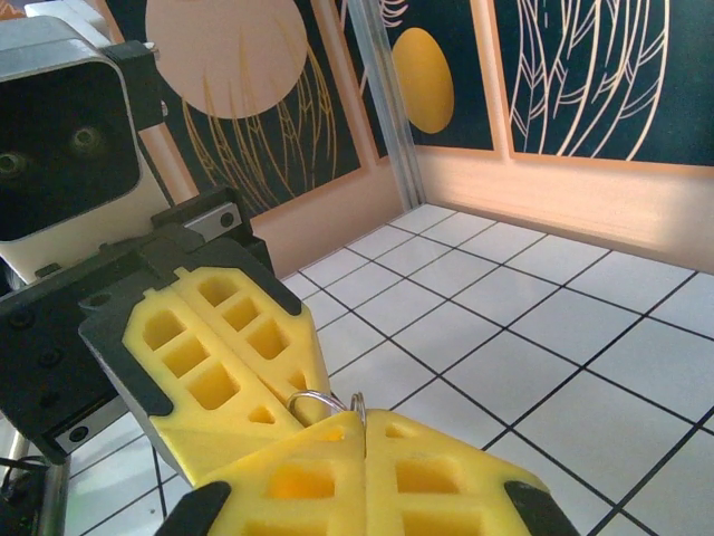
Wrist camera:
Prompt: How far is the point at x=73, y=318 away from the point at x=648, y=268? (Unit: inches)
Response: 22.9 inches.

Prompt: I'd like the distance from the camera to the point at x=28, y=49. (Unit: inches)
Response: 3.9 inches.

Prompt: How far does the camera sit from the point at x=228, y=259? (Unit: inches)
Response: 5.5 inches.

